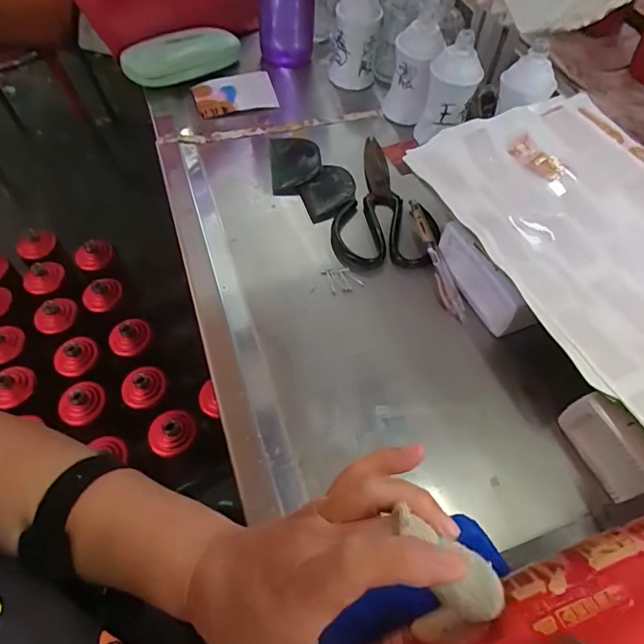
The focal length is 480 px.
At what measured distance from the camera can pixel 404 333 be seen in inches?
16.84

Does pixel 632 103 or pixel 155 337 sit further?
pixel 155 337

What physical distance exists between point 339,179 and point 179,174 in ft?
0.567

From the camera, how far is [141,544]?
0.868 feet

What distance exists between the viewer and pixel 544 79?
19.02 inches

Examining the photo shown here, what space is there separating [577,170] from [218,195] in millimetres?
365

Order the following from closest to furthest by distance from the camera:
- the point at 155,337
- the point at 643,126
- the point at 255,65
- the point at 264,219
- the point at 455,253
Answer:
the point at 455,253, the point at 264,219, the point at 643,126, the point at 255,65, the point at 155,337

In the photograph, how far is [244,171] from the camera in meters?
0.522

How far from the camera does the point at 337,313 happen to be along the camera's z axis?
0.430 m

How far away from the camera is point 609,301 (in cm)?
37.2

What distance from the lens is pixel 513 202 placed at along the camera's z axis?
1.432 ft

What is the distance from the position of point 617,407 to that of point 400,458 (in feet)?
0.590

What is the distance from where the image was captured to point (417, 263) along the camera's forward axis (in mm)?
454

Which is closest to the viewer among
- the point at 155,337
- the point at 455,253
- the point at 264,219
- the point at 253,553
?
the point at 253,553

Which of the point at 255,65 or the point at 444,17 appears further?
the point at 255,65

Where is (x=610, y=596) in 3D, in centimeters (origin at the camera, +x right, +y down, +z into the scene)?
(11.8, 11.3, 19.5)

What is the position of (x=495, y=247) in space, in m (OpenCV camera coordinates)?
(0.150, -0.064, 0.411)

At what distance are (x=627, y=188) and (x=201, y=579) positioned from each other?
48.0cm

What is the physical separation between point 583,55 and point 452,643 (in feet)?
2.342

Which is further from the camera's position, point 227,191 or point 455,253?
point 227,191

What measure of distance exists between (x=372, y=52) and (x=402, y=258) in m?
0.306

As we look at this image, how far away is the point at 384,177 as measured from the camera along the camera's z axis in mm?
516

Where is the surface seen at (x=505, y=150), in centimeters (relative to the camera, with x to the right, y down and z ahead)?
(18.3, -17.1, 47.5)
